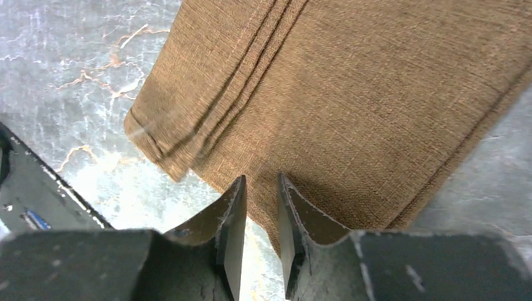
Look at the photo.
To reach the brown woven napkin at [348, 93], the hand has to go right.
Counting only the direction the gripper points, the brown woven napkin at [348, 93] is ahead of the jaw tips by 0.02 meters.
